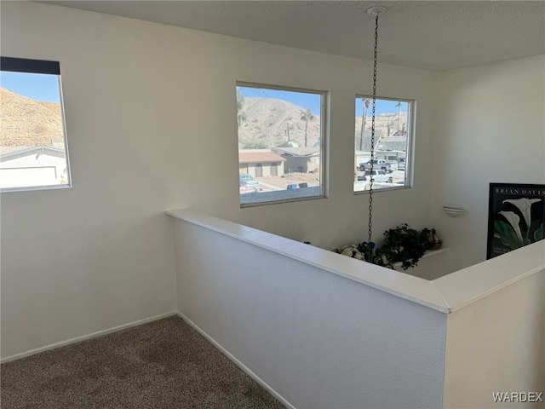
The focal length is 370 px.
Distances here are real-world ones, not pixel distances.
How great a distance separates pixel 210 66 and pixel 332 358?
7.72 feet

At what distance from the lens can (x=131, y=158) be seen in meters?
2.70

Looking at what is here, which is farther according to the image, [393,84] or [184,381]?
[393,84]

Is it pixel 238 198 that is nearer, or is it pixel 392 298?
pixel 392 298

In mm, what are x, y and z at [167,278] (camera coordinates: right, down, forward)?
(-866, 607, 3018)

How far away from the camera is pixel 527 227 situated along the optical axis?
4.20 meters

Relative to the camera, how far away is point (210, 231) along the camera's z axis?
2.46m

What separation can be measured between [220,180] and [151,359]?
1463 millimetres

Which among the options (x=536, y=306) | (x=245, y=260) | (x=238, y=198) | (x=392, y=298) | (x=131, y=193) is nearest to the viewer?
(x=392, y=298)

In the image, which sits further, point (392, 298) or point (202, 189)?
point (202, 189)

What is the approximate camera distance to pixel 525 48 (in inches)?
139

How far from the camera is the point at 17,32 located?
7.30ft

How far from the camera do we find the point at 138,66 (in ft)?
8.70

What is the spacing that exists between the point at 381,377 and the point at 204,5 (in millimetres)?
2328

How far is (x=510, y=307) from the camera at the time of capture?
1.45 m

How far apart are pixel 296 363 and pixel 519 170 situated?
3714 millimetres

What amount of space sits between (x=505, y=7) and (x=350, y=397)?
2.61 metres

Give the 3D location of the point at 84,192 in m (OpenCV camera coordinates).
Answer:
(-1.31, -0.08, 2.55)

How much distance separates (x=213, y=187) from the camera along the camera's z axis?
3.09 m

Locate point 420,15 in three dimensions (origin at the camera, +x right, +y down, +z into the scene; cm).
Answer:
(105, -134, 260)

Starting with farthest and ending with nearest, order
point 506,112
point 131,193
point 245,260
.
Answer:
point 506,112, point 131,193, point 245,260

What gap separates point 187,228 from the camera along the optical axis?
2746mm

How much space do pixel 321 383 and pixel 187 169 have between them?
1.89m
